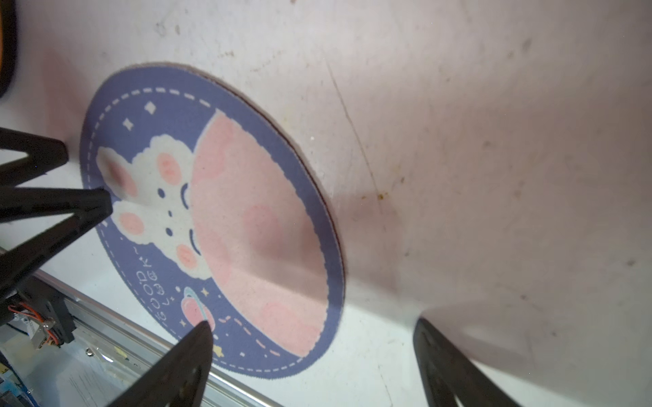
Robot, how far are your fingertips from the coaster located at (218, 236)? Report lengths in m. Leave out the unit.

0.069

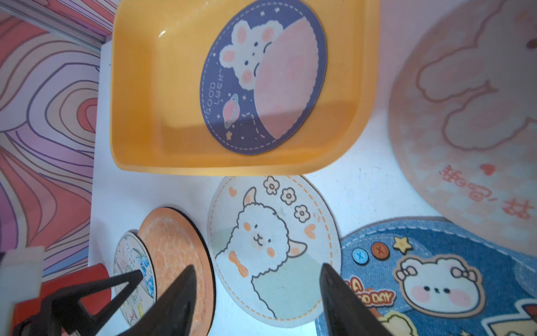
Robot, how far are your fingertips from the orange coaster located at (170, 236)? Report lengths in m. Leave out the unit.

0.270

